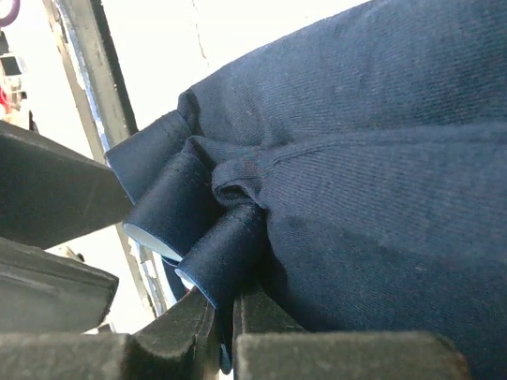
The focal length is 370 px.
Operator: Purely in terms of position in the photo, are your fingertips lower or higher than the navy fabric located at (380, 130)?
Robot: lower
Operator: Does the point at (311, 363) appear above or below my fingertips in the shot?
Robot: below
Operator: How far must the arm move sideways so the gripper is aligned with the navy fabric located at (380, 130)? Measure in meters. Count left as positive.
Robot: -0.035
